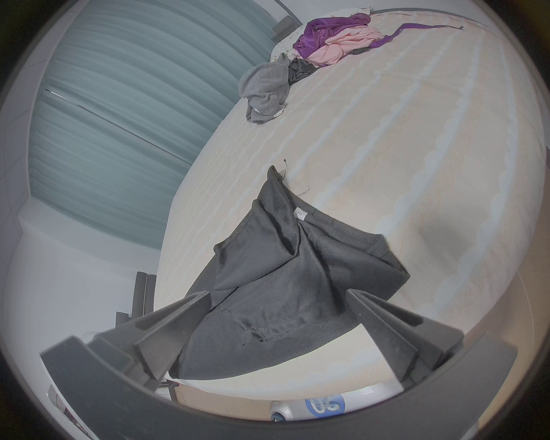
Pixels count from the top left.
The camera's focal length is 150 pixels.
Of the spot at pixel [234, 157] and the spot at pixel [191, 284], the shallower in depth is the spot at pixel [191, 284].
From the camera's viewpoint, the closer of the spot at pixel [203, 202] and the spot at pixel [236, 249] is the spot at pixel [236, 249].
Depth comparison of the spot at pixel [372, 281] and the spot at pixel [343, 221]: the farther is the spot at pixel [343, 221].
